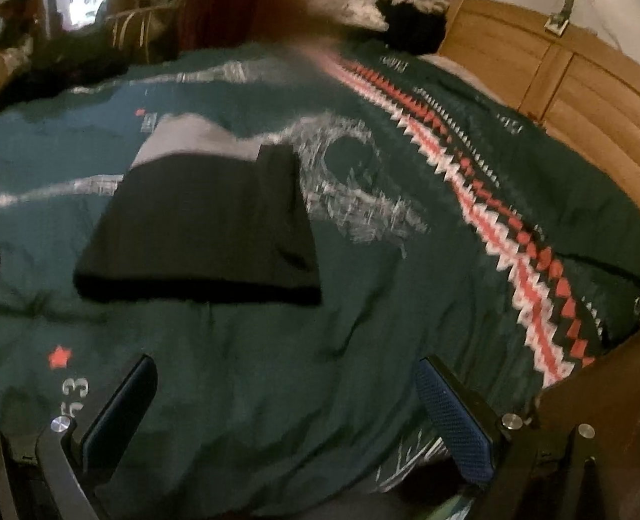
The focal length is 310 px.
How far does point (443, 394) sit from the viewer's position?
0.303 feet

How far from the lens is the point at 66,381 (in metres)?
0.19

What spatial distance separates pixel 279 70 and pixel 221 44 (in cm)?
65.8

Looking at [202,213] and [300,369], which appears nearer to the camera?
[300,369]

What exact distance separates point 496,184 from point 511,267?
0.23m

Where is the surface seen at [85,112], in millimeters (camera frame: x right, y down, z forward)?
(-561, -374, 530)

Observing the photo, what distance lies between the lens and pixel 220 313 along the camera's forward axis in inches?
10.91

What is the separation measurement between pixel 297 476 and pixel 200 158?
0.38 meters

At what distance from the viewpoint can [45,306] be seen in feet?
0.77

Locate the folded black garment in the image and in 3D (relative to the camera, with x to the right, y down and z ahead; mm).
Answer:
(210, 231), at (-114, -30, 309)

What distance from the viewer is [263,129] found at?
1.722 feet

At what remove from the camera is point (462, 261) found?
36.0 cm

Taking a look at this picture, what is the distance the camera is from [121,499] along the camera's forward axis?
15.3 centimetres

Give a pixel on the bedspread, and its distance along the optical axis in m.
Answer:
[391,287], 0.327 m

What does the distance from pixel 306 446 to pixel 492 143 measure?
617 millimetres

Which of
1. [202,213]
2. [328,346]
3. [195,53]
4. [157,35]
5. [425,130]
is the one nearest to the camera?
[328,346]

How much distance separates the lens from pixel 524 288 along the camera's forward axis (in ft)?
1.10

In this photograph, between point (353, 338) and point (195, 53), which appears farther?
point (195, 53)

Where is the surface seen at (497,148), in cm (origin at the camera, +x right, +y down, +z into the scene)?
(36.3, -22.4, 52.2)
